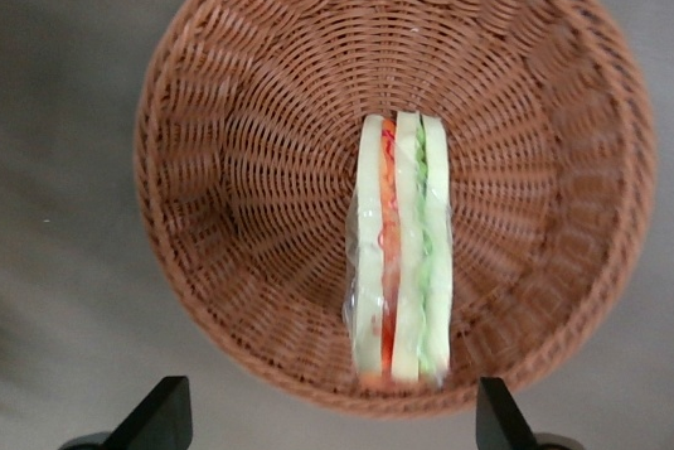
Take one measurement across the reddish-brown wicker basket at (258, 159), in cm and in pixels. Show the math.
True size ≈ 28.9 cm
Opposite edges: (135, 168), (653, 168)
Size in pixels = 653 − 135 = 518 px
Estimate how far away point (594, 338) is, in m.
0.342
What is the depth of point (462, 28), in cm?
28.5
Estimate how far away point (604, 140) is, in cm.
26.3
